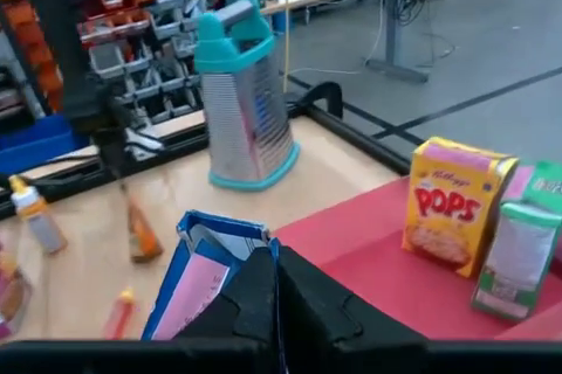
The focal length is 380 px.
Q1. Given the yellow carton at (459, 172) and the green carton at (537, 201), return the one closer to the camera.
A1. Pretty sure it's the green carton.

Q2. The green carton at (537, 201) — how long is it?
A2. 13.2 cm.

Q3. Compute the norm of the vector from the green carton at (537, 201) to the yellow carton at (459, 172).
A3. I'd say 6.9 cm.

